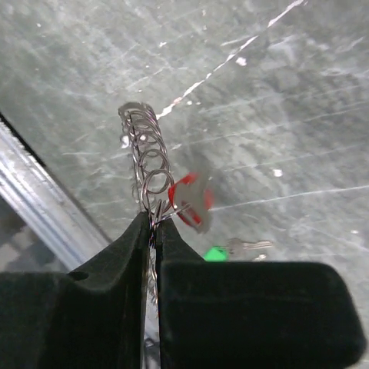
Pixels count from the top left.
Input: For my depth test, please say which of pixel (231, 97) and pixel (62, 170) is the farther object. Format: JSON
Output: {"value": "pixel (62, 170)"}
Input: how far apart pixel (68, 66) and pixel (231, 97)
I need it in centimeters. Format: JSON
Output: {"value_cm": 17.4}
Input: What's the depth of pixel (109, 237) in this frame (centimeters)? Format: JSON
Output: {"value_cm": 39.8}
Input: Which one is more in the foreground, pixel (68, 66) or pixel (241, 18)? Format: JSON
Output: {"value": "pixel (241, 18)"}
